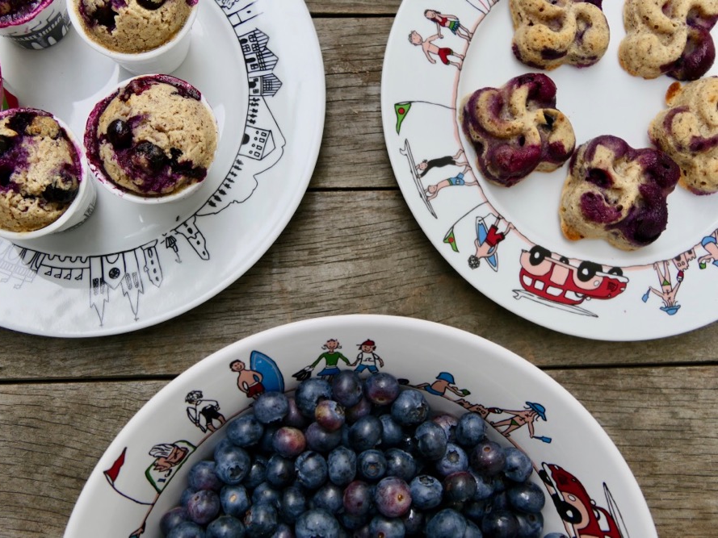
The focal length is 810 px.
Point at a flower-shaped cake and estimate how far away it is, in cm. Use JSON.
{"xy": [517, 128], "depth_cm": 39.3}
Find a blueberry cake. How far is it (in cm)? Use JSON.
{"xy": [153, 136], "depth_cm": 35.6}
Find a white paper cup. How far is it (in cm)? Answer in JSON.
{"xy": [56, 226], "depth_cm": 35.9}
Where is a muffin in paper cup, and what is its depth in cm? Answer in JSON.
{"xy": [23, 176], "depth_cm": 35.3}
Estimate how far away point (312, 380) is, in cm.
35.0
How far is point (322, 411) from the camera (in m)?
0.338
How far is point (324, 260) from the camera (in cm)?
40.3
